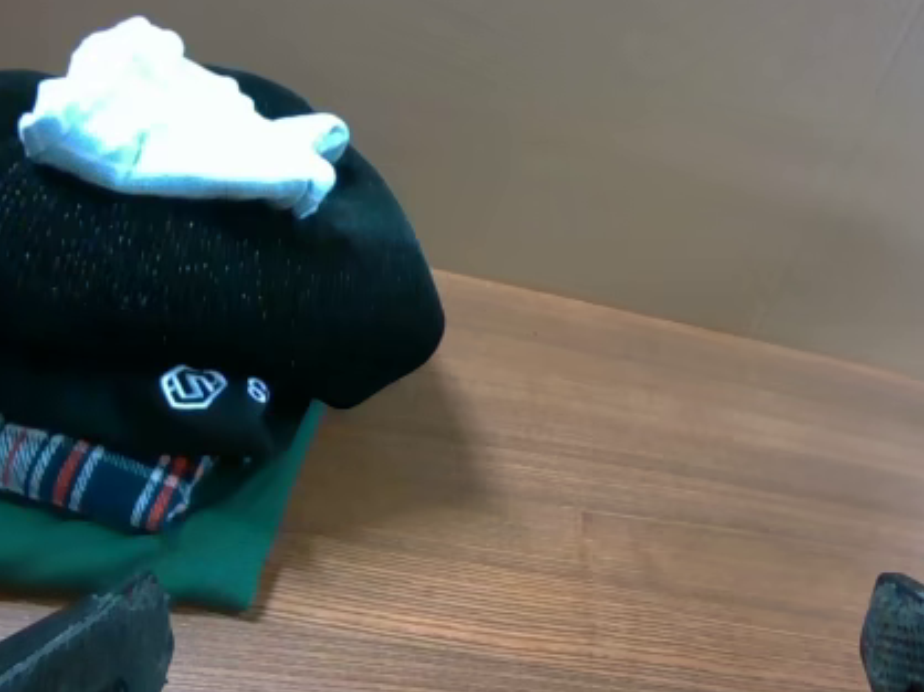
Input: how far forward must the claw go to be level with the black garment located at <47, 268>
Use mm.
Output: 156 mm.
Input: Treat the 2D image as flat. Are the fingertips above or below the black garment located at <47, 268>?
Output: Below.
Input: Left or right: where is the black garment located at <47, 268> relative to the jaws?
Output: Left.
